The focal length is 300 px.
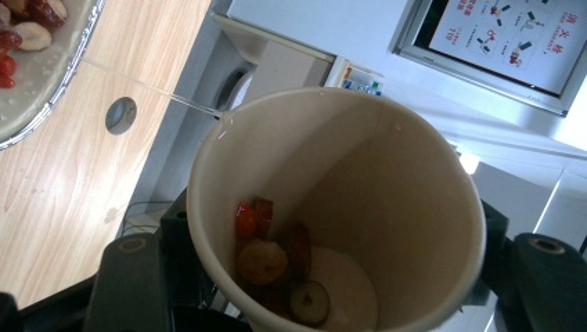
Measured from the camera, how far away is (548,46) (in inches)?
50.98

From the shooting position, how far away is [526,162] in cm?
171.2

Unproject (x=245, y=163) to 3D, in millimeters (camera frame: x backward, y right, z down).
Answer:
(-96, -15, -1)

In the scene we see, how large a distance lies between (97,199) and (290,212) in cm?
36.0

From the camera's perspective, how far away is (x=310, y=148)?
112 mm

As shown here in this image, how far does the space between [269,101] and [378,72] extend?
1439 mm

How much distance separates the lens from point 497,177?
82.09 inches

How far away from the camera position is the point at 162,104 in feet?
1.433

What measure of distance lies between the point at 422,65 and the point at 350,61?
32.6 centimetres

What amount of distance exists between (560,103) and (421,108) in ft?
1.873

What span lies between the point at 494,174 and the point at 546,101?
911mm

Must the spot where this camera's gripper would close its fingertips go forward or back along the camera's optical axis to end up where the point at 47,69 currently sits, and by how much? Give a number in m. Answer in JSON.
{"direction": "forward", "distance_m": 0.025}

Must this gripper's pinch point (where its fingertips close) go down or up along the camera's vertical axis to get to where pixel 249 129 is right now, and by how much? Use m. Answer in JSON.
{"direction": "up", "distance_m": 0.018}

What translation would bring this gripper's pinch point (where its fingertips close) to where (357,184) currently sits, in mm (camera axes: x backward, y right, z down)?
(-8, 17, 1)

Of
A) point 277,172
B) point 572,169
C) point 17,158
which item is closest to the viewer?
point 277,172

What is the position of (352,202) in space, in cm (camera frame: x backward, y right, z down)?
(-12.7, 2.5, 1.6)

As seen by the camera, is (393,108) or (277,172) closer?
(393,108)

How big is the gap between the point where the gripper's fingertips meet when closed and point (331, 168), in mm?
13

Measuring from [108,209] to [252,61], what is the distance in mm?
1768

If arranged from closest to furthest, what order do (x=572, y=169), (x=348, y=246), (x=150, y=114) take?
(x=348, y=246), (x=150, y=114), (x=572, y=169)

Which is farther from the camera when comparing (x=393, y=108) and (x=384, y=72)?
(x=384, y=72)

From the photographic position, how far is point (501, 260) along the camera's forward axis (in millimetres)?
70

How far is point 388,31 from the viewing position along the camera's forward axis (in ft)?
4.542

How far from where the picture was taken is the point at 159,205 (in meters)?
1.801

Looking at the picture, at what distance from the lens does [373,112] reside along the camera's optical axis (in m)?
0.097

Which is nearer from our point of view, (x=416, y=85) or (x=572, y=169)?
(x=416, y=85)

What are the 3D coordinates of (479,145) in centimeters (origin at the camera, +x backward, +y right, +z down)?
(-180.1, 112.6, -12.0)
